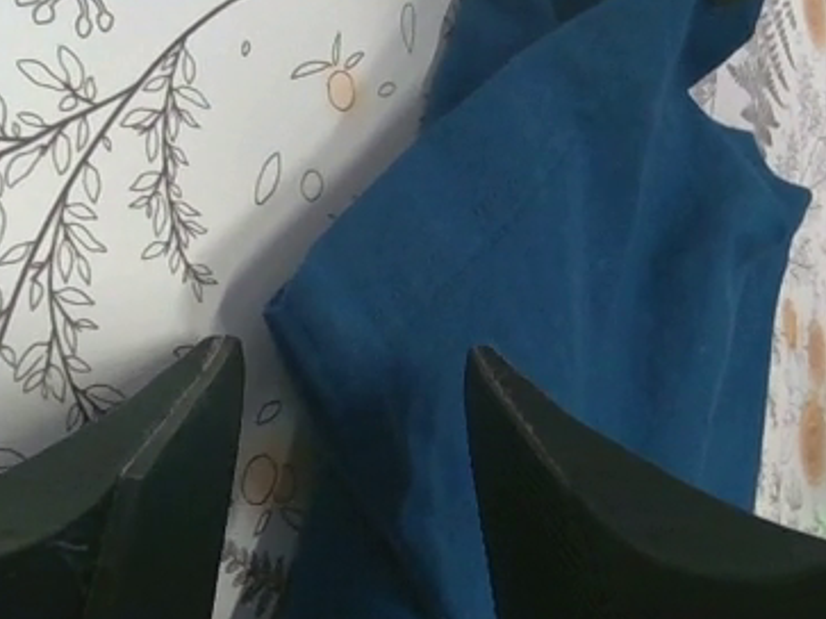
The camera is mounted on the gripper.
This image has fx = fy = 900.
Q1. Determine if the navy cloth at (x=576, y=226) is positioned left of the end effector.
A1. Nope.

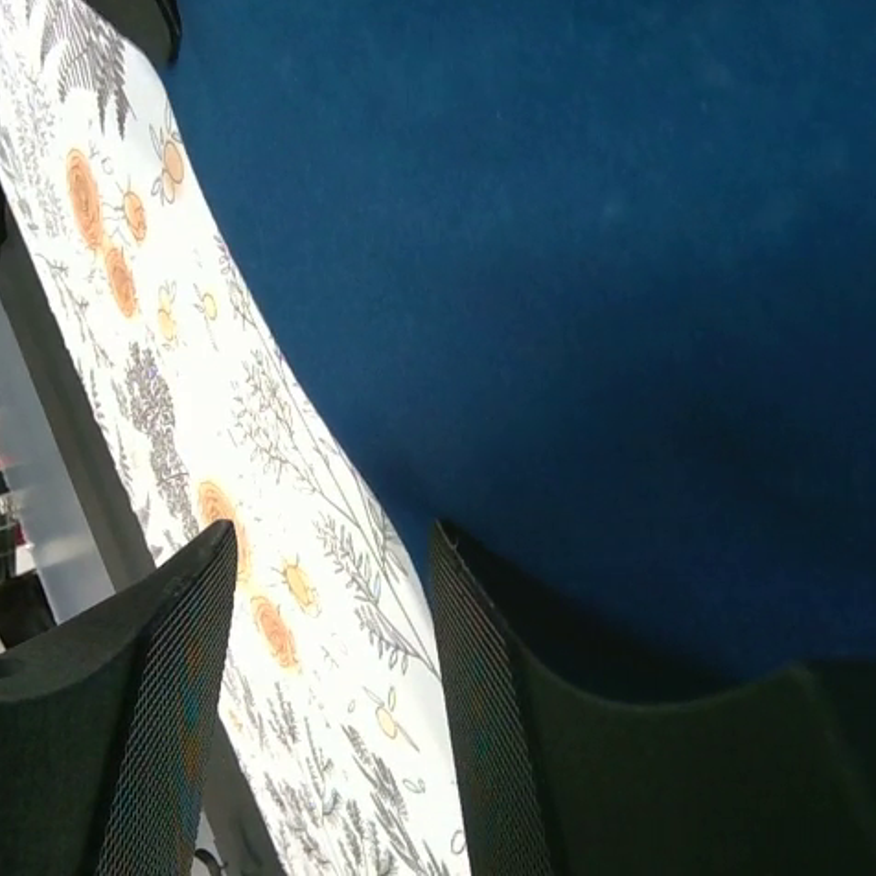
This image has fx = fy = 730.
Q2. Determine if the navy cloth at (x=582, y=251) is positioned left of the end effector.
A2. Nope.

